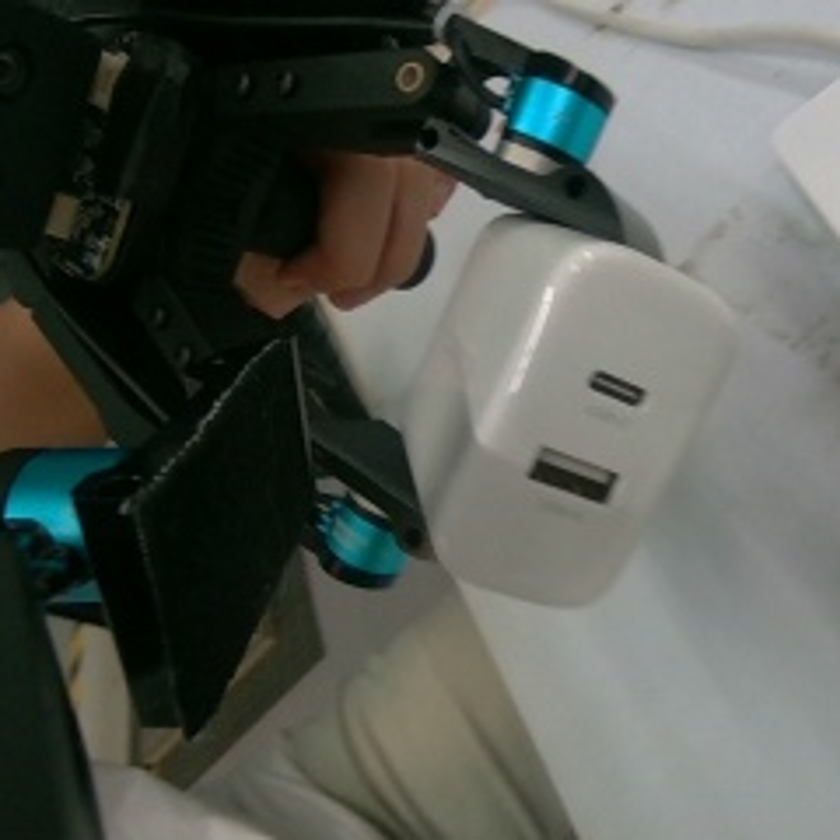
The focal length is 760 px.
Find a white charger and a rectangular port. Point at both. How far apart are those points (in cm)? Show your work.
White charger: at (582, 344), depth ≈ 9.6 cm
Rectangular port: at (568, 474), depth ≈ 10.0 cm
Difference in the image plane ≈ 1.7 cm
Depth difference = 10.0 - 9.6 = 0.4 cm
Straight-line distance = √(difference in the image plane² + depth difference²) = √(1.7² + 0.4²) = 1.7 cm
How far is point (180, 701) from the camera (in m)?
0.076
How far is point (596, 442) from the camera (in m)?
0.099
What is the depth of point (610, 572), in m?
0.106
